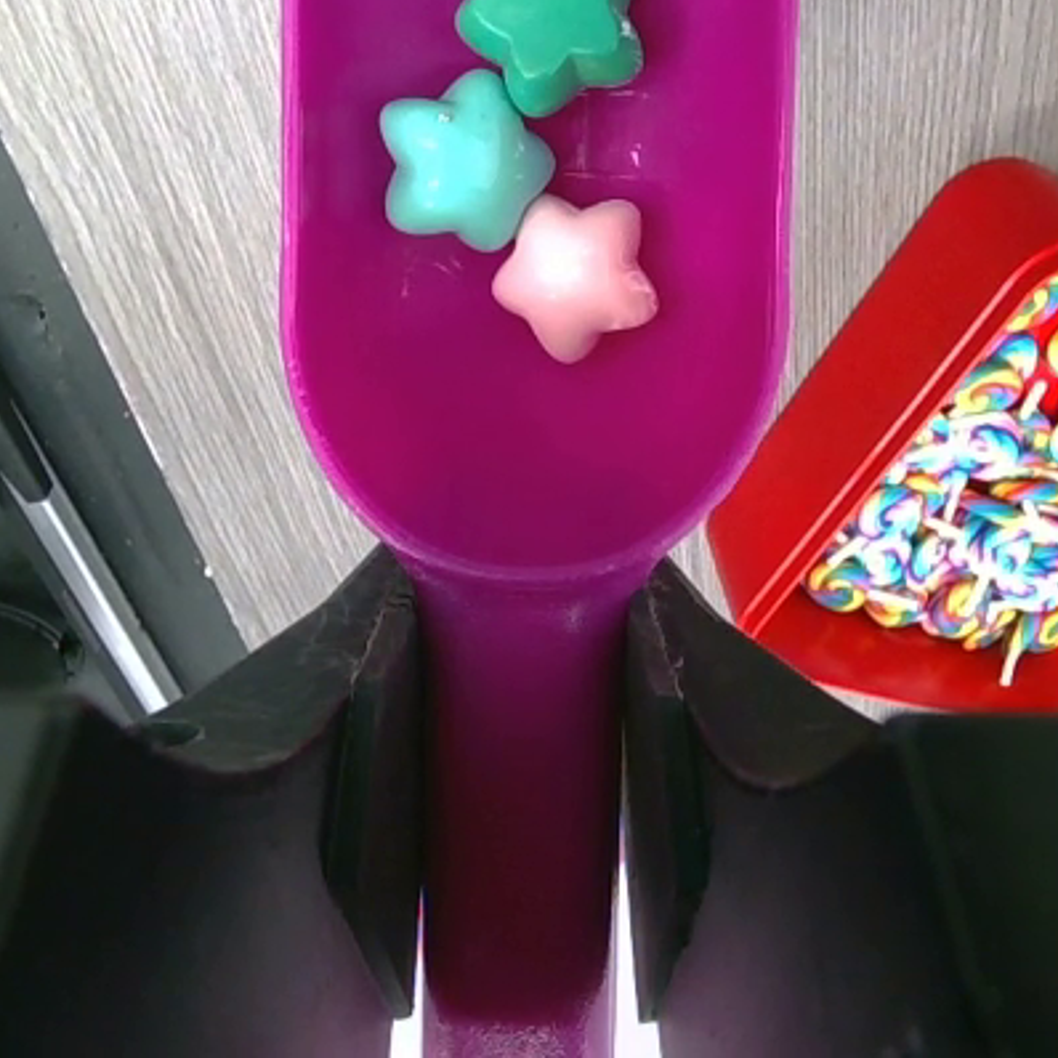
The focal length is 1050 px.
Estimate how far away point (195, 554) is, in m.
0.41
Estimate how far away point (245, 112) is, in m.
0.29
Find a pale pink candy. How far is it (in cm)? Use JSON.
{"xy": [572, 275], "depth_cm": 13.6}
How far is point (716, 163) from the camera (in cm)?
12.7
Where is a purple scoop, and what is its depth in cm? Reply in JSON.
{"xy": [525, 479], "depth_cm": 12.5}
